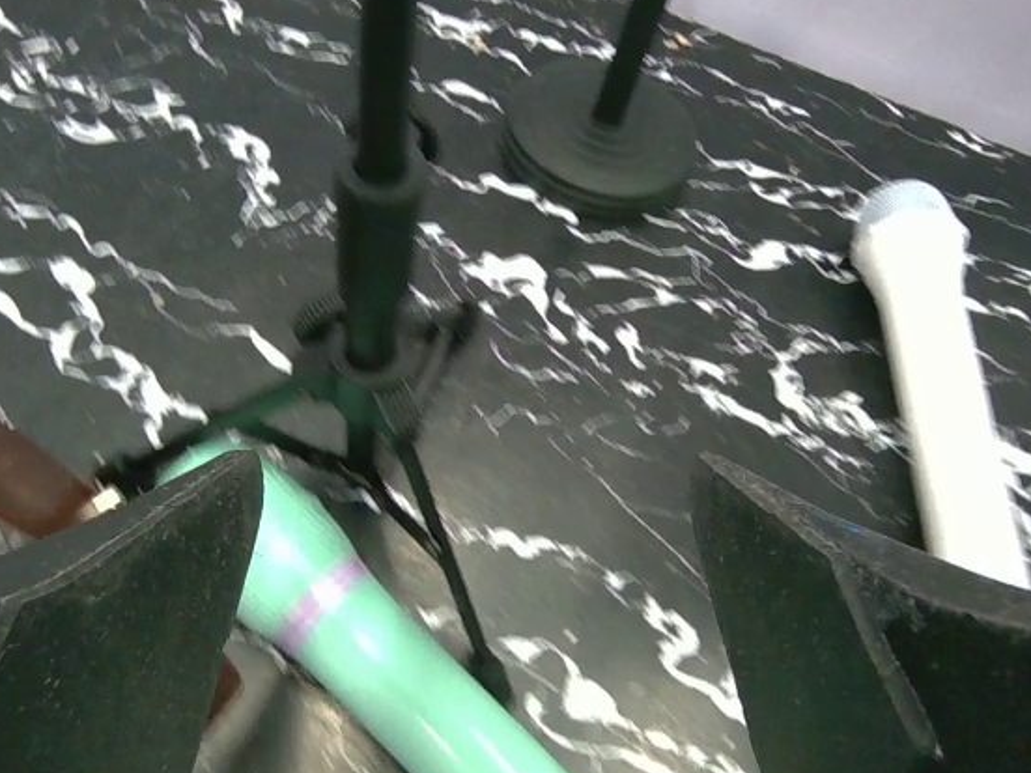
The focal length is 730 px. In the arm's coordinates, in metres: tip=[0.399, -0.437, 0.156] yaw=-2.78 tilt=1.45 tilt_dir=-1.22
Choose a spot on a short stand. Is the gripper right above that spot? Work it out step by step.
Short stand: pixel (372, 357)
Where the gripper would land: (422, 634)
Gap right in the image ≈ -0.024 m
Gap up in the image ≈ 0.046 m
Image right, in the arm's axes = (cos(yaw), sin(yaw)) = (cos(-2.78), sin(-2.78)) = (-0.935, -0.354)
Image up, in the arm's axes = (-sin(yaw), cos(yaw)) = (0.354, -0.935)
Move = gap right × image right + gap up × image up = -0.024 × (-0.935, -0.354) + 0.046 × (0.354, -0.935) = (0.039, -0.035) m
New position = tip + move = (0.399, -0.437) + (0.039, -0.035) = (0.438, -0.472) m
Length of the move = √(0.039² + (-0.035)²) = 0.052 m
Lined up (within 0.02 m)? 0.052 ≥ 0.02, so no
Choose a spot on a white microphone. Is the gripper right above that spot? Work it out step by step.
White microphone: pixel (912, 239)
Where the gripper would land: (422, 634)
Gap right in the image ≈ 0.221 m
Gap up in the image ≈ 0.180 m
Image right, in the arm's axes = (cos(yaw), sin(yaw)) = (cos(-2.78), sin(-2.78)) = (-0.935, -0.354)
Image up, in the arm's axes = (-sin(yaw), cos(yaw)) = (0.354, -0.935)
Move = gap right × image right + gap up × image up = 0.221 × (-0.935, -0.354) + 0.180 × (0.354, -0.935) = (-0.143, -0.247) m
New position = tip + move = (0.399, -0.437) + (-0.143, -0.247) = (0.256, -0.684) m
Length of the move = √((-0.143)² + (-0.247)²) = 0.285 m
Lined up (within 0.02 m)? 0.285 ≥ 0.02, so no
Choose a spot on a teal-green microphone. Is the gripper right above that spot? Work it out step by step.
Teal-green microphone: pixel (314, 600)
Where the gripper would land: (422, 634)
Gap right in the image ≈ -0.037 m
Gap up in the image ≈ -0.001 m
Image right, in the arm's axes = (cos(yaw), sin(yaw)) = (cos(-2.78), sin(-2.78)) = (-0.935, -0.354)
Image up, in the arm's axes = (-sin(yaw), cos(yaw)) = (0.354, -0.935)
Move = gap right × image right + gap up × image up = -0.037 × (-0.935, -0.354) + (-0.001) × (0.354, -0.935) = (0.034, 0.014) m
New position = tip + move = (0.399, -0.437) + (0.034, 0.014) = (0.433, -0.423) m
Length of the move = √(0.034² + 0.014²) = 0.037 m
Lined up (within 0.02 m)? 0.037 ≥ 0.02, so no
